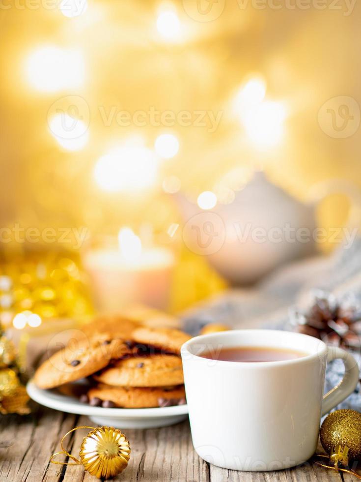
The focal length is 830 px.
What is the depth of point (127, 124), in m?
0.962
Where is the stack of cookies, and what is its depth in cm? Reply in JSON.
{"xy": [120, 365], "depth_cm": 53.1}
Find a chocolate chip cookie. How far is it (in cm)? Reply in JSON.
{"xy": [136, 396], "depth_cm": 52.1}
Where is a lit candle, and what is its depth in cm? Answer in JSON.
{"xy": [129, 274], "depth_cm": 78.5}
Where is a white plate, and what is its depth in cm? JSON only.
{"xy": [110, 412], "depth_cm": 51.3}
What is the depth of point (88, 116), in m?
0.952
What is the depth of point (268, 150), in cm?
100.5
